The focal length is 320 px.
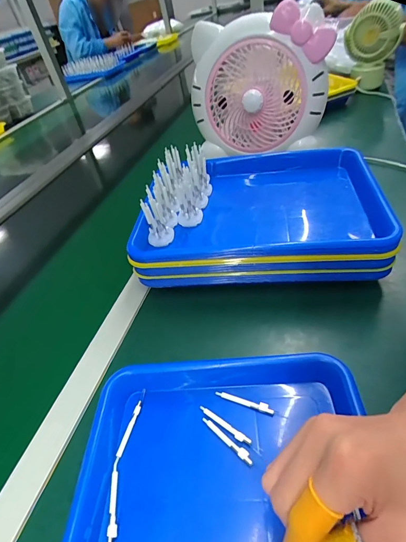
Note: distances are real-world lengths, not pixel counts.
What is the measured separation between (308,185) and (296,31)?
0.223 meters

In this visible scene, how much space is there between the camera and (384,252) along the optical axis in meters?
0.360

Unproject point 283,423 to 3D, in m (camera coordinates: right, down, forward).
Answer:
(0.077, 0.145, 0.305)

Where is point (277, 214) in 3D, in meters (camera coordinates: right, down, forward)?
(0.104, -0.079, 0.458)

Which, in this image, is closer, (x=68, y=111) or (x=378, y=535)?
(x=378, y=535)

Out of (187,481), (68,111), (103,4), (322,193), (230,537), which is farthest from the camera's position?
(103,4)

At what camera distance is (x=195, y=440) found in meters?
0.301

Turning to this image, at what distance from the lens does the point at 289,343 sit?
1.211 ft

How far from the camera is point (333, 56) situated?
0.768 m

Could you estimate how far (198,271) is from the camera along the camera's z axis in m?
0.411

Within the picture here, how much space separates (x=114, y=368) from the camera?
0.370 m

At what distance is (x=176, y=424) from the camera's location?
0.312m

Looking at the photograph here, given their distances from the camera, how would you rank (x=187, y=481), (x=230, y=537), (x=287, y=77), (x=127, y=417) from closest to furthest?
(x=230, y=537)
(x=187, y=481)
(x=127, y=417)
(x=287, y=77)

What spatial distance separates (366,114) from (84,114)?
146.1 cm

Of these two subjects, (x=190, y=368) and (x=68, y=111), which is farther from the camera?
(x=68, y=111)

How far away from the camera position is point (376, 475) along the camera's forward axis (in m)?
0.165

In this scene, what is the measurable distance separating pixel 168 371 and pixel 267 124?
18.57 inches

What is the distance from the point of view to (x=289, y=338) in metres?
0.376

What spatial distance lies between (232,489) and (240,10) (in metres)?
1.547

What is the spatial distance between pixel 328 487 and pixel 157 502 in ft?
0.550

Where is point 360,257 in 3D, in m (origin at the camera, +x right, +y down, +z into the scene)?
(0.178, -0.015, 0.366)

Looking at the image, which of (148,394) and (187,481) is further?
(148,394)

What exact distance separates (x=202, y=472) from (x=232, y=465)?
2.7 cm
